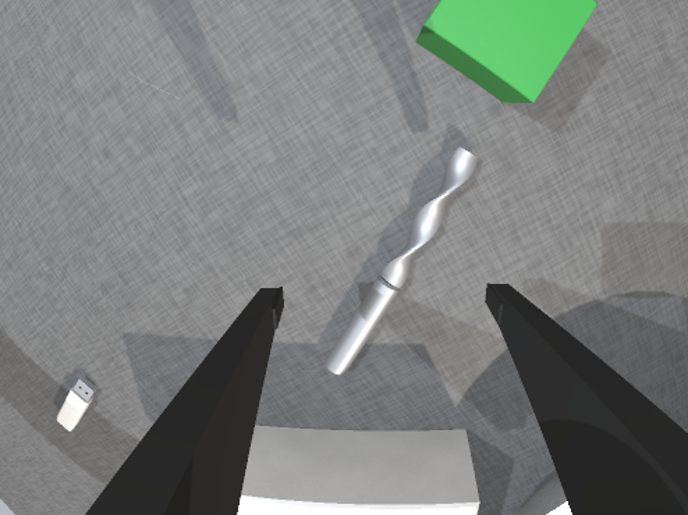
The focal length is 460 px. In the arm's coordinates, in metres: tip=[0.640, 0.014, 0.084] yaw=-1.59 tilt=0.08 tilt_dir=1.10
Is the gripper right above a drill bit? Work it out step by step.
Drill bit: at (399, 266)
Spot straight below the gripper: (386, 246)
Offset right in the image ≈ 0.005 m
Offset up in the image ≈ -0.006 m
Image right, in the arm's axes = (cos(yaw), sin(yaw)) = (cos(-1.59), sin(-1.59)) = (-0.019, -1.000)
Image up, in the arm's axes = (-sin(yaw), cos(yaw)) = (1.000, -0.019)
Move = offset right × image right + offset up × image up = 0.005 × (-0.019, -1.000) + (-0.006) × (1.000, -0.019) = (-0.006, -0.005) m
Target = tip + move = (0.640, 0.014) + (-0.006, -0.005) = (0.634, 0.009) m
Distance to move = √((-0.006)² + (-0.005)²) = 0.008 m
Lined up (within 0.02 m)? 0.008 < 0.02, so yes
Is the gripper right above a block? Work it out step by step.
Block: at (507, 20)
Spot straight below the gripper: (386, 246)
Offset right in the image ≈ 0.039 m
Offset up in the image ≈ 0.091 m
Image right, in the arm's axes = (cos(yaw), sin(yaw)) = (cos(-1.59), sin(-1.59)) = (-0.019, -1.000)
Image up, in the arm's axes = (-sin(yaw), cos(yaw)) = (1.000, -0.019)
Move = offset right × image right + offset up × image up = 0.039 × (-0.019, -1.000) + 0.091 × (1.000, -0.019) = (0.090, -0.041) m
Target = tip + move = (0.640, 0.014) + (0.090, -0.041) = (0.730, -0.027) m
Distance to move = √(0.090² + (-0.041)²) = 0.099 m
Lined up (within 0.02 m)? 0.099 ≥ 0.02, so no
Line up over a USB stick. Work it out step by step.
USB stick: at (75, 404)
Spot straight below the gripper: (386, 246)
Offset right in the image ≈ -0.188 m
Offset up in the image ≈ -0.104 m
Image right, in the arm's axes = (cos(yaw), sin(yaw)) = (cos(-1.59), sin(-1.59)) = (-0.019, -1.000)
Image up, in the arm's axes = (-sin(yaw), cos(yaw)) = (1.000, -0.019)
Move = offset right × image right + offset up × image up = -0.188 × (-0.019, -1.000) + (-0.104) × (1.000, -0.019) = (-0.100, 0.190) m
Target = tip + move = (0.640, 0.014) + (-0.100, 0.190) = (0.540, 0.204) m
Distance to move = √((-0.100)² + 0.190²) = 0.215 m
Lined up to begin with (within 0.02 m)? 0.215 ≥ 0.02, so no
